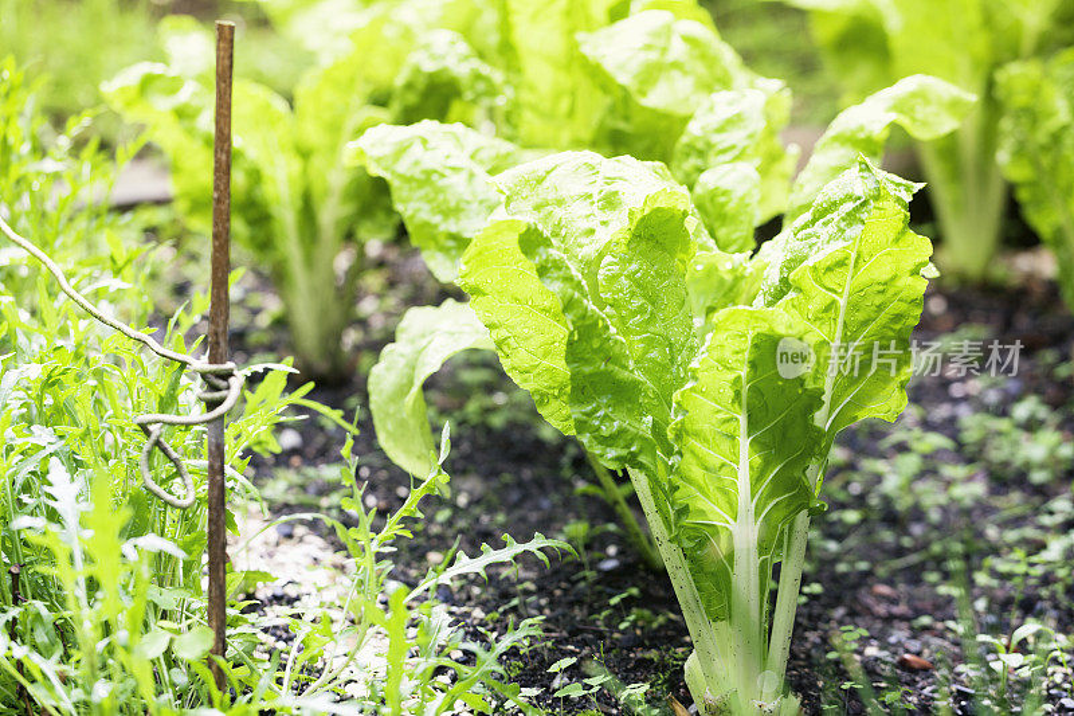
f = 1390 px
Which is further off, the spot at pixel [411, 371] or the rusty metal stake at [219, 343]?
The spot at pixel [411, 371]

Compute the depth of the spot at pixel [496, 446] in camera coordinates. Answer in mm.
Around 1112 mm

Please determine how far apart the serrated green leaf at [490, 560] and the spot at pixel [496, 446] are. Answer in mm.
Around 395 mm

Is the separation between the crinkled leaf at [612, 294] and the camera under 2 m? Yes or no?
Yes

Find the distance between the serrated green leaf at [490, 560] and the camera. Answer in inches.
Around 28.3 in

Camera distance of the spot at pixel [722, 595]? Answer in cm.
Around 75.2 cm

